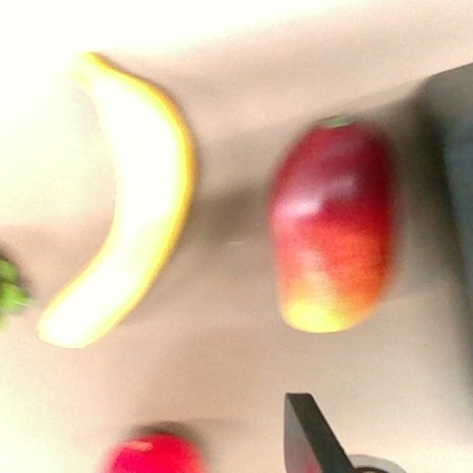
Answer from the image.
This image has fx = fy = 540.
Query: A list of the two items meant to run from right to left was accidentally written left to right. Which item heads that mistaken list, the banana or the red fruit @ x=332, y=218?
Result: The banana.
Query: If pixel rows were numbered from the bottom of the photo upward, which of the red fruit @ x=332, y=218 or the banana would sit on a higher-numbered row?
Result: The banana.
Query: Horizontally speaking, is the red fruit @ x=332, y=218 between the banana and the right edge of the image?
Result: Yes.
Query: If you index the photo as a matrix with rows counted from the top, does the banana sit in an earlier row than the red fruit @ x=332, y=218?
Result: Yes.
